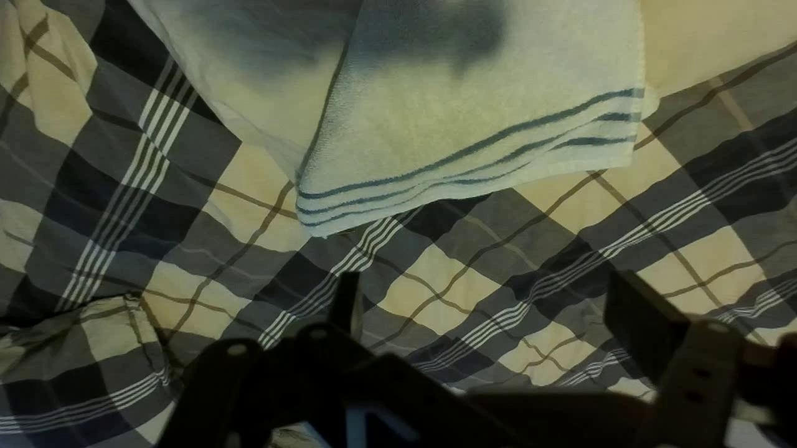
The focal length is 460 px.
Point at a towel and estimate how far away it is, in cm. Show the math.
Location: (485, 100)
Edge pixels: (322, 117), (639, 117)
Size in the image = 639 − 322 = 317 px
Physical size ≈ 27.0 cm
Depth = focal length × physical size / size in the image = 460 × 27.0 / 317 = 39.2 cm
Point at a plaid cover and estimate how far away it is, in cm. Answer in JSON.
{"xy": [147, 213], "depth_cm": 58.9}
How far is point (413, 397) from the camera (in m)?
0.09
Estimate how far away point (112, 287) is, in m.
0.71
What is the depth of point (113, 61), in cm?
44.3
